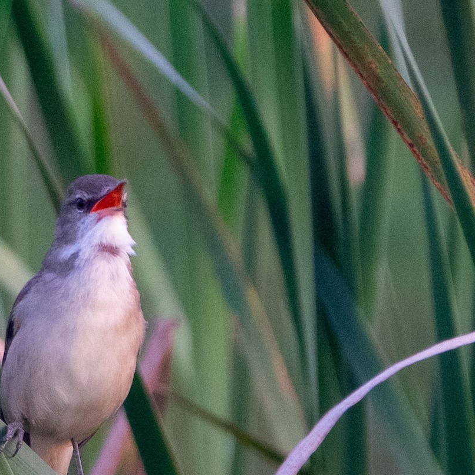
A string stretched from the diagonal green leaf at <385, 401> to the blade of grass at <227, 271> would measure 0.099 m.
